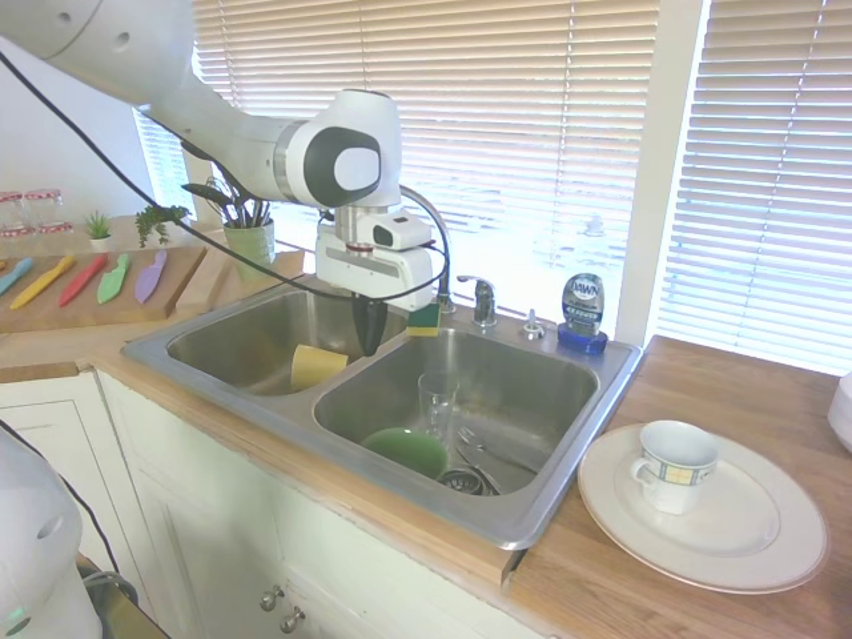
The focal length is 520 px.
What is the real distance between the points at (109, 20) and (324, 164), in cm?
22.3
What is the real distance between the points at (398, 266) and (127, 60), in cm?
35.1
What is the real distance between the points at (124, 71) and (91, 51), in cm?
2.3
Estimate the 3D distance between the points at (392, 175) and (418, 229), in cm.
7.4
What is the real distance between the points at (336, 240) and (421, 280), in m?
0.150
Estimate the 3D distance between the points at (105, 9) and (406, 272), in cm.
37.6
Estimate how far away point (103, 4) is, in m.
0.339
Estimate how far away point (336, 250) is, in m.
0.727
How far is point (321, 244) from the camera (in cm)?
74.0
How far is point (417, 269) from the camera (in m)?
0.639
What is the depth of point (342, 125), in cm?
56.3
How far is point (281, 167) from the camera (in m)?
0.556
